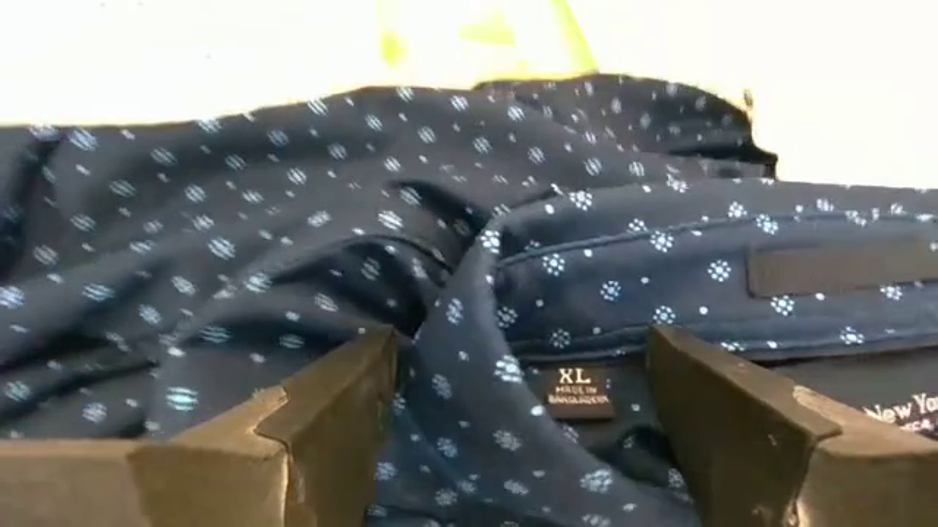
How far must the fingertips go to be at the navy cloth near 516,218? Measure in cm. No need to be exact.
About 3 cm straight-line.
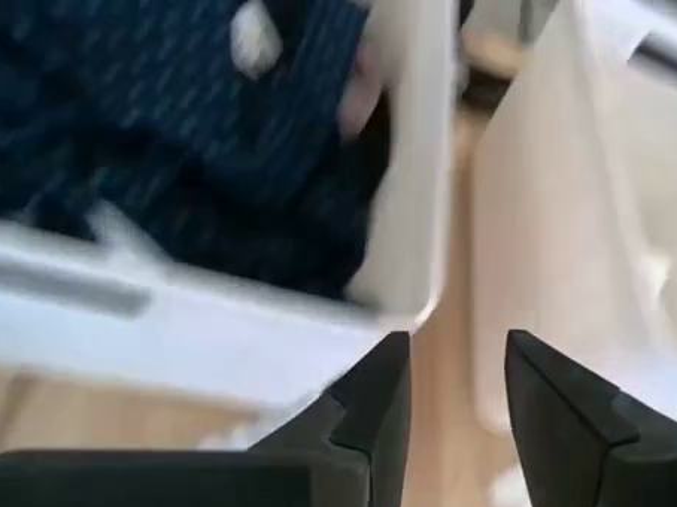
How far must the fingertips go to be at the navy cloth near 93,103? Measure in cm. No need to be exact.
About 21 cm straight-line.
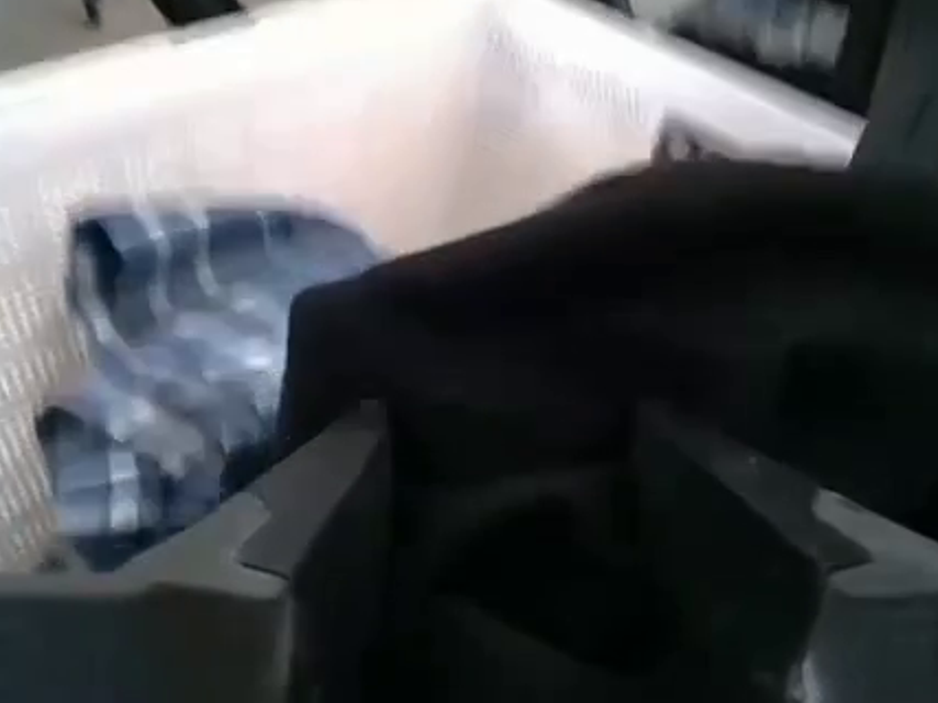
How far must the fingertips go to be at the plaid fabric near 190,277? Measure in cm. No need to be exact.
About 12 cm straight-line.
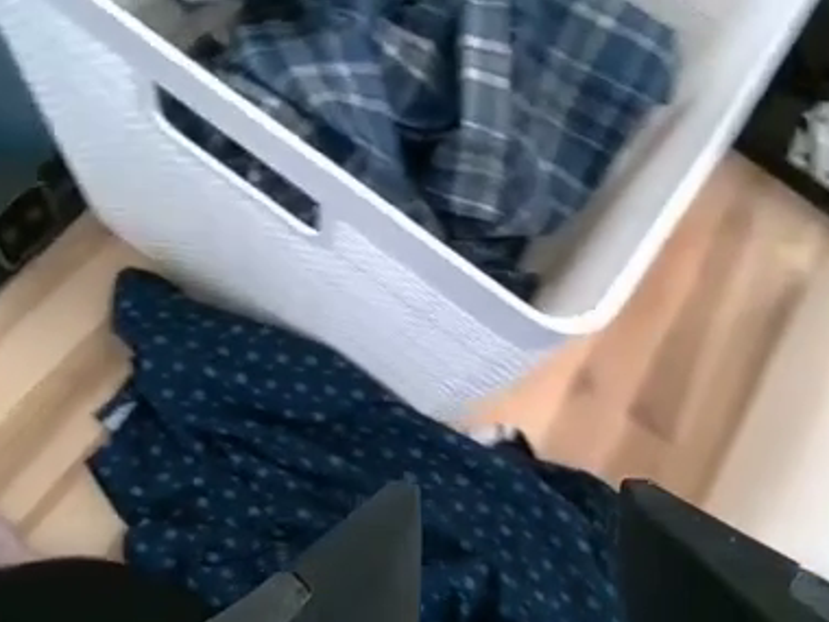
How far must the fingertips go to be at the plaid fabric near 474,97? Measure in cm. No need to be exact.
About 28 cm straight-line.
